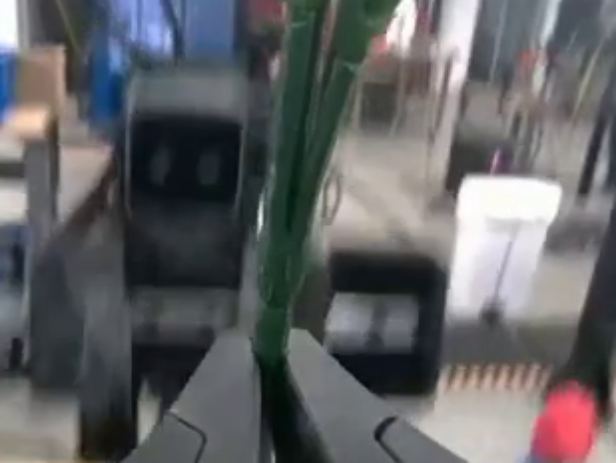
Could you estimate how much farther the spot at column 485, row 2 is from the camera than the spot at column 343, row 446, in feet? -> 14.1 ft
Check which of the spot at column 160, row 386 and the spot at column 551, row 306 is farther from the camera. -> the spot at column 551, row 306
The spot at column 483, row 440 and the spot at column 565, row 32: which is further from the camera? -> the spot at column 565, row 32
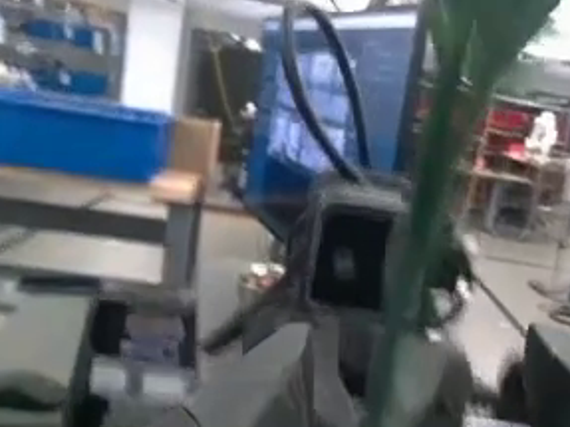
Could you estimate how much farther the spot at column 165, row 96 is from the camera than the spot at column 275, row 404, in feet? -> 14.1 ft
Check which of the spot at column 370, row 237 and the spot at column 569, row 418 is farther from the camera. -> the spot at column 370, row 237
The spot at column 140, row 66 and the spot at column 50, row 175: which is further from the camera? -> the spot at column 140, row 66
